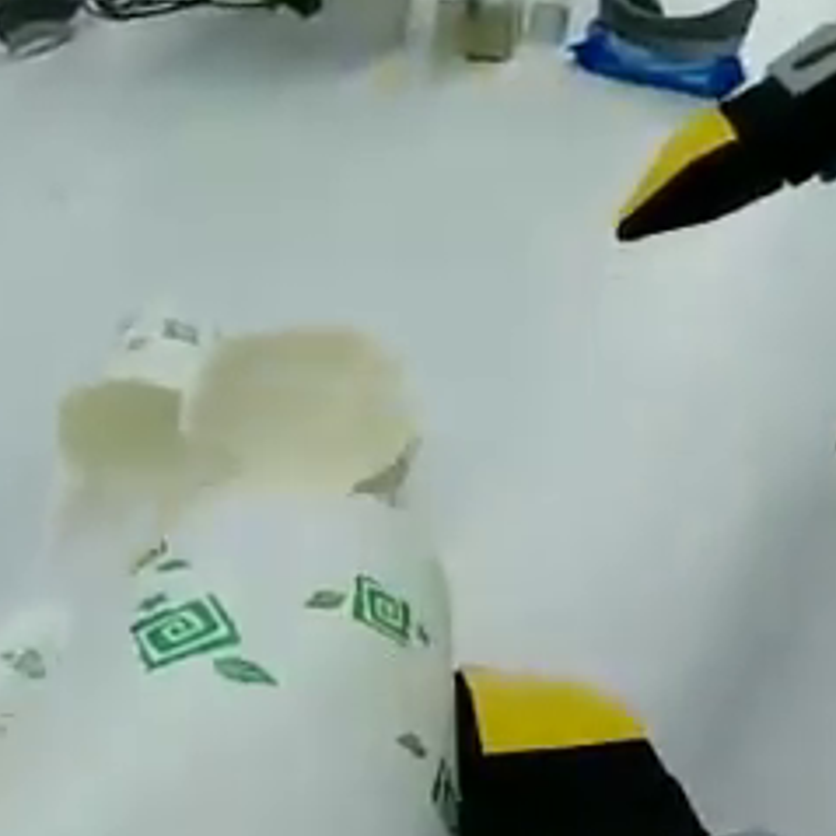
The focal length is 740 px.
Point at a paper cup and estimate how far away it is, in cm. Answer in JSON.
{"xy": [295, 411], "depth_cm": 23.7}
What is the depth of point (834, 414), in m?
0.36
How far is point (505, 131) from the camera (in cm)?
60.5
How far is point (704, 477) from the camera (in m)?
0.33
